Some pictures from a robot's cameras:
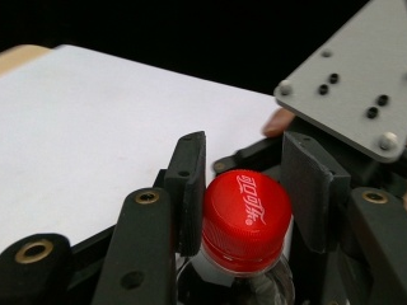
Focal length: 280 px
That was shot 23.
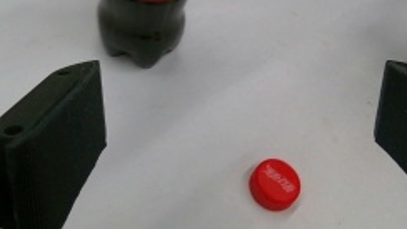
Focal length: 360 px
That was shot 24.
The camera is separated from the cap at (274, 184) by 21.7 centimetres.
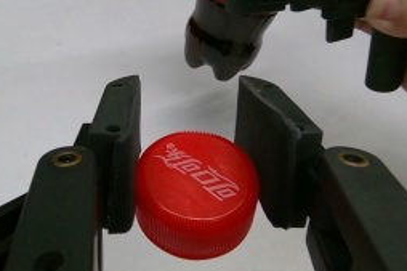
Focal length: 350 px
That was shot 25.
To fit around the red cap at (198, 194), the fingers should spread 2.9 centimetres.
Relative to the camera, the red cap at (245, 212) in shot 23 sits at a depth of 9.5 centimetres.
